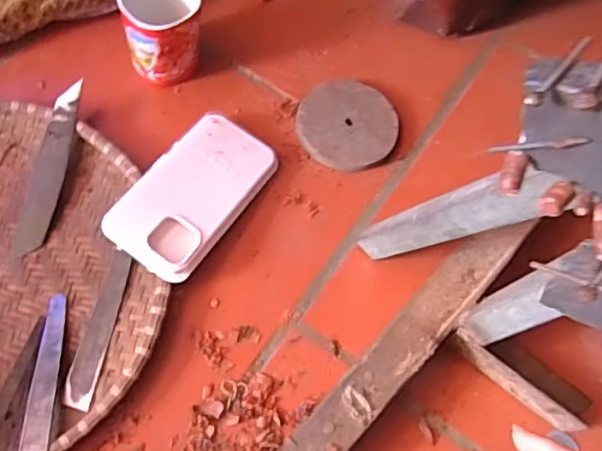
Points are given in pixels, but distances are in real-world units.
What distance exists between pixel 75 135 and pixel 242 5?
25.3cm

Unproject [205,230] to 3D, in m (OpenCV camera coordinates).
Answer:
(-0.086, 0.004, 0.505)

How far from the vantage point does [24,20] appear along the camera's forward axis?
1.874 feet

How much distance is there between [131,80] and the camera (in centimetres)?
59.7

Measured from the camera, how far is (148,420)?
46.2cm

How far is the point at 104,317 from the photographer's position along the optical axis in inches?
19.03

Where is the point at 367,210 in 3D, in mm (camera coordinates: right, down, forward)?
(60, -16, 570)

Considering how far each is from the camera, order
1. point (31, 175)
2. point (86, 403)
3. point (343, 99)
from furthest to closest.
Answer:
point (343, 99)
point (31, 175)
point (86, 403)

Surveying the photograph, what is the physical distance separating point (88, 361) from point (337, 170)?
292 mm

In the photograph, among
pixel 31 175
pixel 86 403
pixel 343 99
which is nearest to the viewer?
pixel 86 403

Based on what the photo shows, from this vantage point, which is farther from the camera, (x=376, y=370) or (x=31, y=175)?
(x=31, y=175)

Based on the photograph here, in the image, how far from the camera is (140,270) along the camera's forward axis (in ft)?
1.65

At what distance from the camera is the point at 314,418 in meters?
0.44

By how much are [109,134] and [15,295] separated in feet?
0.59

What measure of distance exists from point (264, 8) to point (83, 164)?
281 millimetres

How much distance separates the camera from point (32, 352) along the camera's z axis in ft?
1.51

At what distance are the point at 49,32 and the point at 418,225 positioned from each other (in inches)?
17.61

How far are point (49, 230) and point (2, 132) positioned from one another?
0.12 meters

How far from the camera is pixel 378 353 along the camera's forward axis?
17.95 inches

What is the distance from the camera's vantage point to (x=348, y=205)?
0.57 meters

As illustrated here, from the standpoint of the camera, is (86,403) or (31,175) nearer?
(86,403)

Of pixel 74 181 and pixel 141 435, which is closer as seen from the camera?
pixel 141 435

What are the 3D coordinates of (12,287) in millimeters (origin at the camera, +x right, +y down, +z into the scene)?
(-256, 54, 486)
